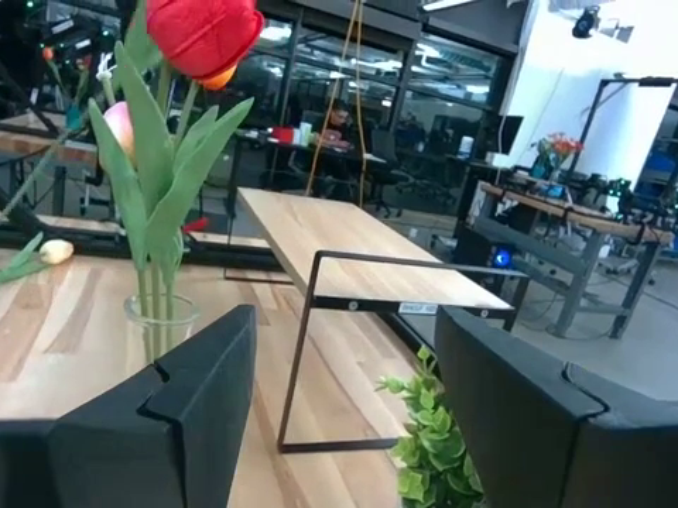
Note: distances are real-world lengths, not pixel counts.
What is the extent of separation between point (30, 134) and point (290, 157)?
2.326m

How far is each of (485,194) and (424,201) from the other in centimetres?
134.3

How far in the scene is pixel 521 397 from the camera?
0.073 meters

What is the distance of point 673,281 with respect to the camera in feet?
16.880

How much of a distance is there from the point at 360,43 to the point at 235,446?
202.21 inches

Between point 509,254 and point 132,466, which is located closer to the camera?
point 132,466

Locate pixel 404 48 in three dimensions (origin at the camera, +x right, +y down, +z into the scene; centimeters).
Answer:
(69.1, -217.7, 486.4)

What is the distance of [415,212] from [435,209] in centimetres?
21.9

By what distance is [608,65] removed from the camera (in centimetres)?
507.3

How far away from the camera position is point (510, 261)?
11.480 ft

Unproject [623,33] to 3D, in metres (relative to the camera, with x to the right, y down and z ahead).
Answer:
(3.023, -2.352, 4.974)

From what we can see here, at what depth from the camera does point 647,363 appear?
116.89 inches

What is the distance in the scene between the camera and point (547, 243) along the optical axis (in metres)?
3.368

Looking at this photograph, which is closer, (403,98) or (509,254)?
(509,254)

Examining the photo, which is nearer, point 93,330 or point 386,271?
point 386,271

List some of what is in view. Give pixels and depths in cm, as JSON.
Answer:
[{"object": "small potted plant", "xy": [437, 438], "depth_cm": 26.6}]

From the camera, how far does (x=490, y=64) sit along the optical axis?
16.877 ft

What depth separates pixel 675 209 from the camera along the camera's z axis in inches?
123.97
